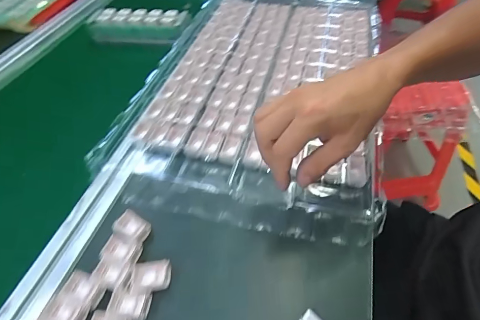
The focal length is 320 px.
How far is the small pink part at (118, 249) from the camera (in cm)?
32.3
